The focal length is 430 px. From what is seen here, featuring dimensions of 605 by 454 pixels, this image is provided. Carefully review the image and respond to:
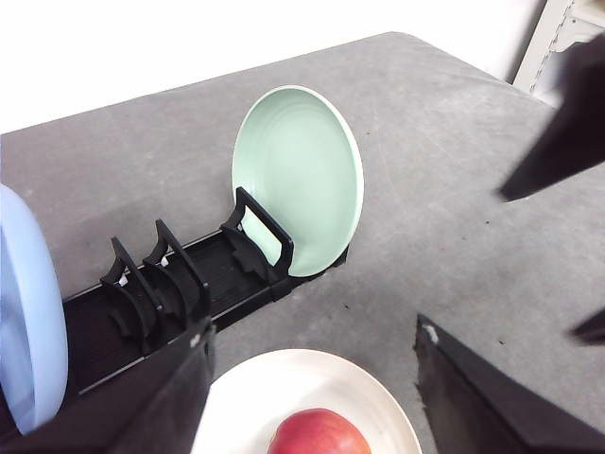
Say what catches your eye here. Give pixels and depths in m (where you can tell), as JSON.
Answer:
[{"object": "pomegranate", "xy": [316, 433]}, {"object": "pale green plate", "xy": [302, 181], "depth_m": 0.481}, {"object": "white plate", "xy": [255, 388], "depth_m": 0.392}]

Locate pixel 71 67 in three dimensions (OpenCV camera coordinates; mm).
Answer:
(-365, -238, 646)

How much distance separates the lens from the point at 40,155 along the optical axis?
24.02 inches

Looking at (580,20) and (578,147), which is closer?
(578,147)

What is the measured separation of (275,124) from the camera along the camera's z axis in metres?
0.489

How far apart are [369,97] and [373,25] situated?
29.6cm

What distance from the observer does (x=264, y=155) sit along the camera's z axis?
516mm

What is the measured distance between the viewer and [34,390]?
27.2cm

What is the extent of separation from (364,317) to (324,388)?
0.098 metres

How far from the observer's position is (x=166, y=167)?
0.618 meters

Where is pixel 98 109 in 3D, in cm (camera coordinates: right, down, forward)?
(-35.1, -19.1, 70.3)

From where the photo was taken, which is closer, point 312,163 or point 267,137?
point 312,163

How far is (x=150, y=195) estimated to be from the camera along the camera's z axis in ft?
1.889

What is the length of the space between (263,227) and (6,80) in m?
0.438

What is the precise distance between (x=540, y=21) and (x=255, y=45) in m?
1.045

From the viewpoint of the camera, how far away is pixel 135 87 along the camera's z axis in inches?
28.75

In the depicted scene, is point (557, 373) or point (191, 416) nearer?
point (191, 416)

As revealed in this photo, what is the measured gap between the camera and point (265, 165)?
520 mm
